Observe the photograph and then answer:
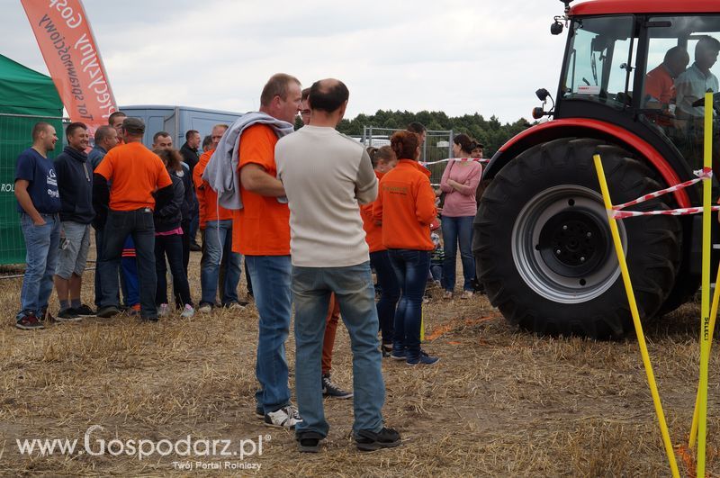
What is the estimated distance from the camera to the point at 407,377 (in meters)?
5.59

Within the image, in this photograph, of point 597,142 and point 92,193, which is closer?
point 597,142

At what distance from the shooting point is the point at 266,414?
4641mm

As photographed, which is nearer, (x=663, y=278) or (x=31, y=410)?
(x=31, y=410)

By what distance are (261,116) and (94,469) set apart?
185cm

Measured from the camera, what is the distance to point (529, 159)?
683 centimetres

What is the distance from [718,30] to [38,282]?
5.78 metres

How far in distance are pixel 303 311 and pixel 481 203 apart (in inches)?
126

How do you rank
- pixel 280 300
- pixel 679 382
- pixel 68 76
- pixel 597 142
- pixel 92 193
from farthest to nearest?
pixel 68 76 > pixel 92 193 > pixel 597 142 > pixel 679 382 > pixel 280 300

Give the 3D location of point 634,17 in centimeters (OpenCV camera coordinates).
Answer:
(207, -167, 666)

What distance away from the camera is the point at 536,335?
22.0 ft

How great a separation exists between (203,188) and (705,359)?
5762mm

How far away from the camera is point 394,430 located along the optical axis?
4258 millimetres

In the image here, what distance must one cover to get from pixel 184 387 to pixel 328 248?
5.86 ft

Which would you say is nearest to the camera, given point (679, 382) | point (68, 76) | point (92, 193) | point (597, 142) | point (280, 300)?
point (280, 300)

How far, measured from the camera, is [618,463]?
378 centimetres

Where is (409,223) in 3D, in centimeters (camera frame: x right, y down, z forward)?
(33, -10, 587)

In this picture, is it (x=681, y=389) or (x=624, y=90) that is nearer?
(x=681, y=389)

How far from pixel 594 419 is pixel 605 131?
2.76 metres

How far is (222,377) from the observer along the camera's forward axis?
5559 millimetres

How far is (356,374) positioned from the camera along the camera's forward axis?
165 inches

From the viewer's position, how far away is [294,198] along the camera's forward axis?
410 centimetres

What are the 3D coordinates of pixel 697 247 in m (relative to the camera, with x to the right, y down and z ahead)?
(2.36, 0.06, 6.18)
